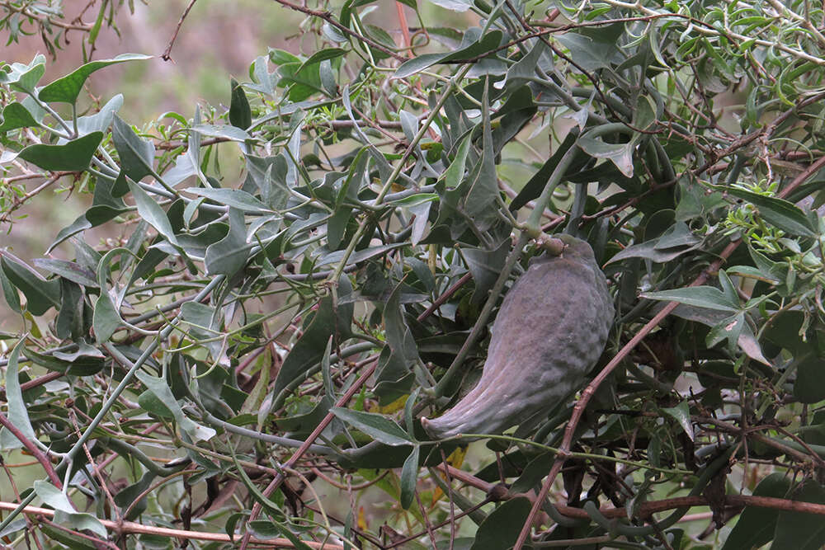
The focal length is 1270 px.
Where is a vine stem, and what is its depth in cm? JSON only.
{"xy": [397, 171], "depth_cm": 52.9}
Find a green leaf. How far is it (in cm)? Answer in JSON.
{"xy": [316, 337], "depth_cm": 55.4}
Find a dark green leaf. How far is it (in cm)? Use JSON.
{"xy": [79, 77], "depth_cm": 54.3}
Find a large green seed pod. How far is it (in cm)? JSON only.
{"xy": [536, 344], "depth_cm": 51.3}
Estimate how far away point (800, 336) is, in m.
0.54
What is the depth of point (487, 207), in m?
0.53
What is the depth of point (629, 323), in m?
0.59
